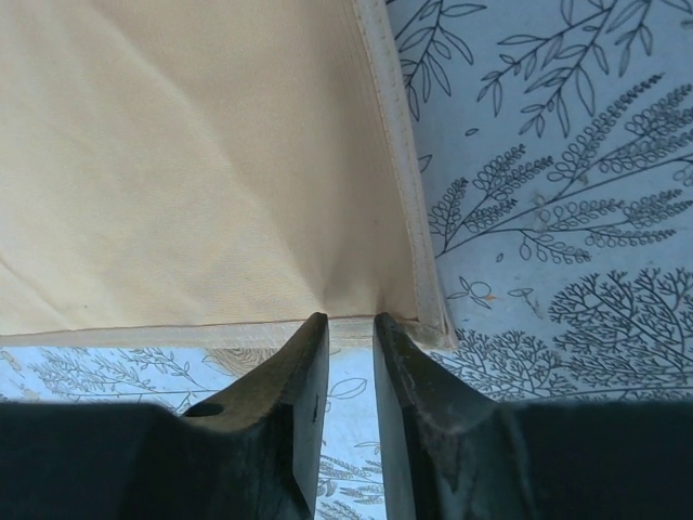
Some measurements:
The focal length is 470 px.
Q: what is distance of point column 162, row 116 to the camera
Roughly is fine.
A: Roughly 14 centimetres
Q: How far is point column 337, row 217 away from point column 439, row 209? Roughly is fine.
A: Roughly 3 centimetres
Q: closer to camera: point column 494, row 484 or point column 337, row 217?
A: Point column 494, row 484
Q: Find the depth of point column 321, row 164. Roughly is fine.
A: Roughly 13 centimetres
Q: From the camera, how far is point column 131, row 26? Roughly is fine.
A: Roughly 13 centimetres
